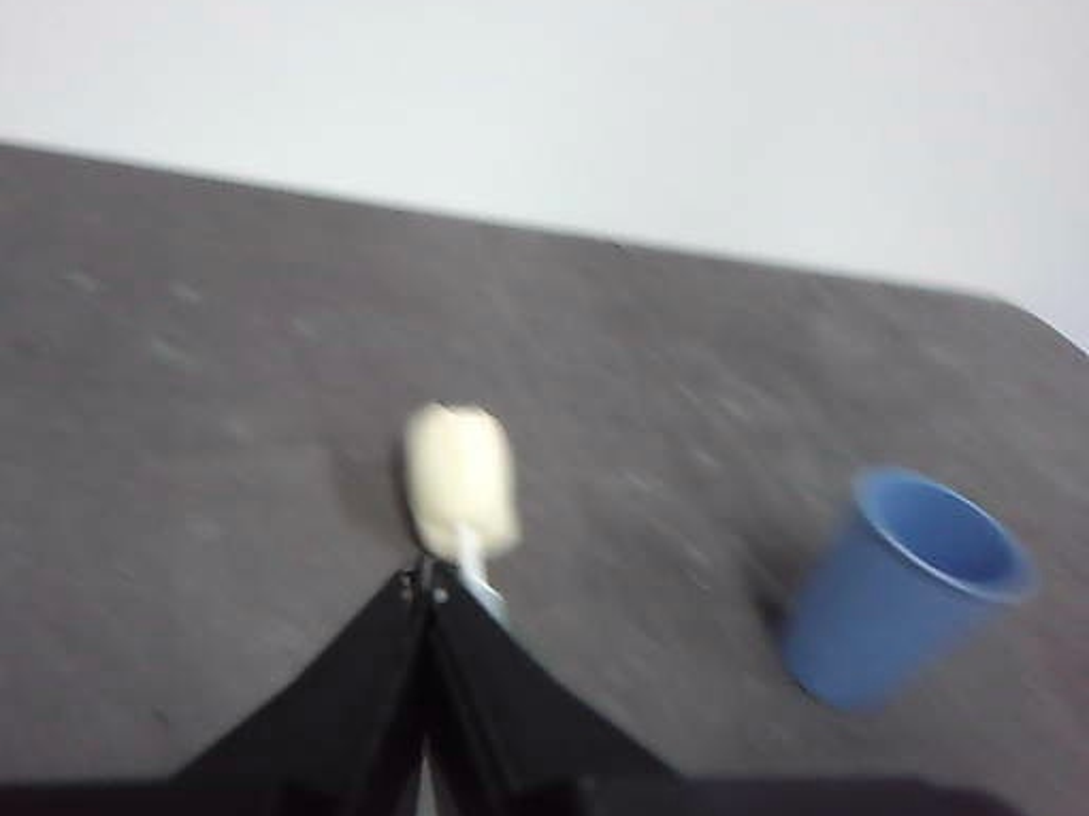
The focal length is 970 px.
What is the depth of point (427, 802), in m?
0.389
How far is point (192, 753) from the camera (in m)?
0.380
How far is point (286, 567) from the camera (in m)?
0.470
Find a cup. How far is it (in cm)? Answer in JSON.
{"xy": [902, 586], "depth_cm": 43.4}
